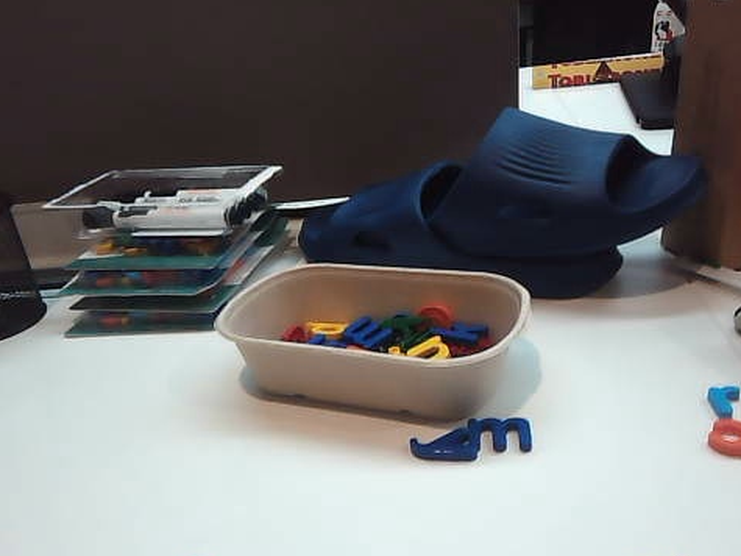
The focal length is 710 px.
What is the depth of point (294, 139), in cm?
68.7
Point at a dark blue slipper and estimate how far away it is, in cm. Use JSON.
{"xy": [545, 188], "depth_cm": 48.4}
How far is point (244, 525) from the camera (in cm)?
34.8
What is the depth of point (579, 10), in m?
3.247
